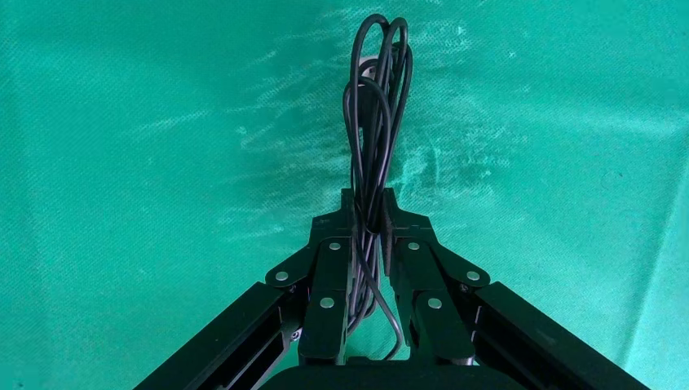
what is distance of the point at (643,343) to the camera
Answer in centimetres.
22.6 cm
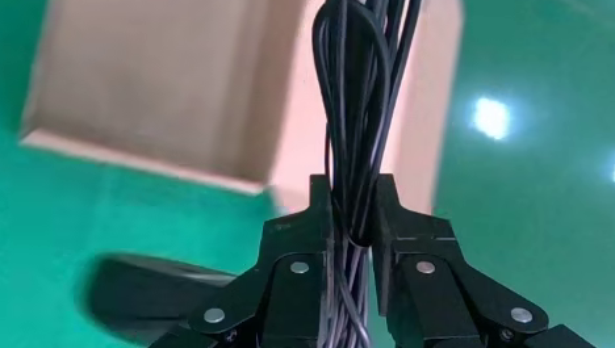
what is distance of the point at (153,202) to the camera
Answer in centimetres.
46.8 cm
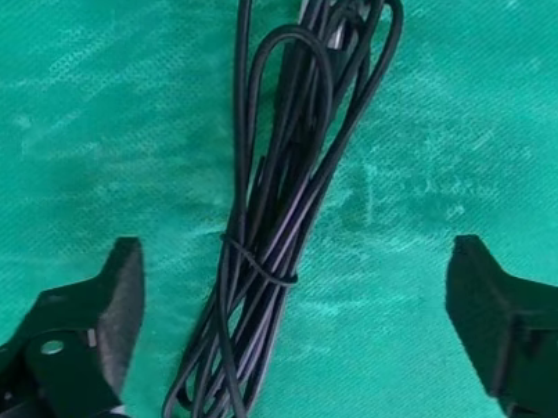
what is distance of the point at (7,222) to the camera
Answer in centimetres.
16.2 cm
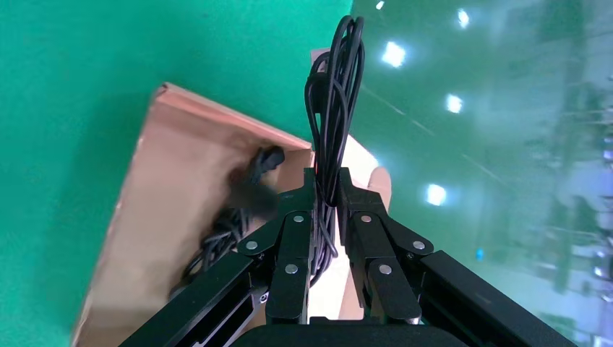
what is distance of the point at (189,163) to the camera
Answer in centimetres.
33.5 cm
